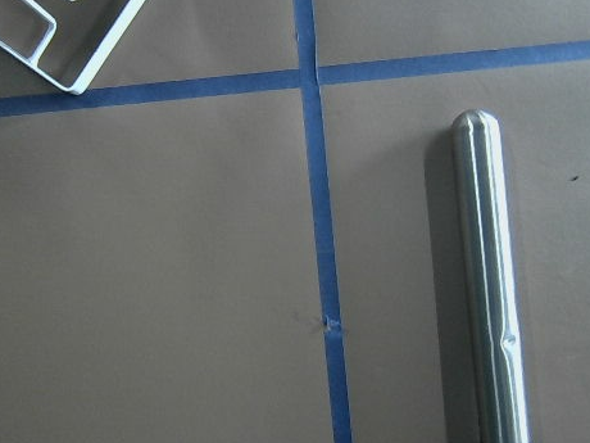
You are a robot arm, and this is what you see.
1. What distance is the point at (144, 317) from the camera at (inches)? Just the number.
12.6
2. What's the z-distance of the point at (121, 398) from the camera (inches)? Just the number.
12.7
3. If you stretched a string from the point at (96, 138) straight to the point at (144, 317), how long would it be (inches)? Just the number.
3.9
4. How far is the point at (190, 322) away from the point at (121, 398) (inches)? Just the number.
2.2
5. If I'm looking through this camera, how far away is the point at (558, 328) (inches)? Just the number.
12.9
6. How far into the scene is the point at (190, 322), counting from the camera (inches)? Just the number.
12.7
